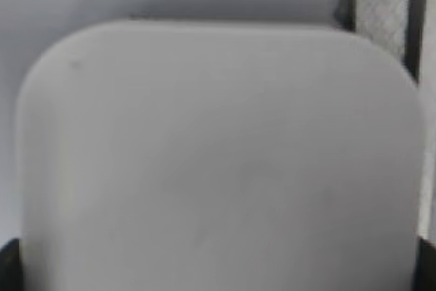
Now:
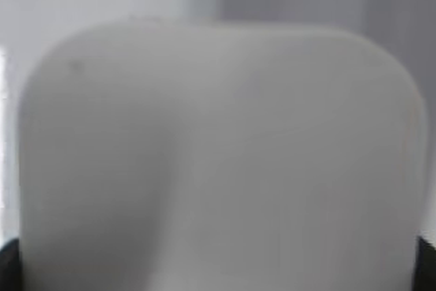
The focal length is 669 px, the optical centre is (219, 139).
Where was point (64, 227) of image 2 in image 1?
moved
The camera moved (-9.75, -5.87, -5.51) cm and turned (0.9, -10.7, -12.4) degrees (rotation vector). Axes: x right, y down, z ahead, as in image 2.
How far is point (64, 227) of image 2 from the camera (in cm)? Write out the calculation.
In image 1: it moved, so can't triangulate
Estimated depth ≈ 10.0 cm
